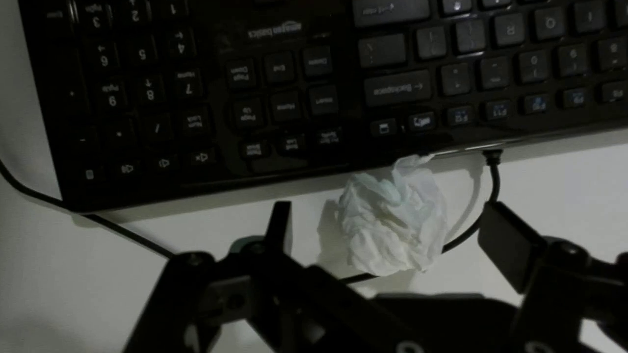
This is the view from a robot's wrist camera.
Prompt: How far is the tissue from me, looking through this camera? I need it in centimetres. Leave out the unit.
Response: 17.0

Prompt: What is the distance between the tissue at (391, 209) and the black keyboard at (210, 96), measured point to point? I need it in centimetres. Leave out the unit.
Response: 10.5

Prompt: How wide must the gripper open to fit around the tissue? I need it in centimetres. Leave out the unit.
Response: 5.3

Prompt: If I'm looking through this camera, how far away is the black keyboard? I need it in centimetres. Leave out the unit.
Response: 18.0

